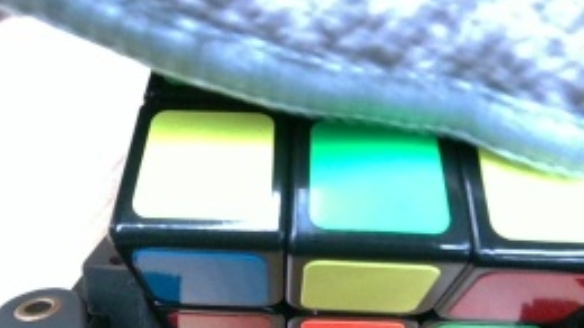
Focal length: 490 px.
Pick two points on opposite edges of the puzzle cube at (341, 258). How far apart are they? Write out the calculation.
True size ~ 6.5 cm
Edges: (116, 210), (577, 309)
Size in pixels = sqrt((577 - 116)**2 + (309 - 210)**2) = 472 px
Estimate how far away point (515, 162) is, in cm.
6.3
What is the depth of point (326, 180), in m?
0.061
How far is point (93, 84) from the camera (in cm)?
17.9
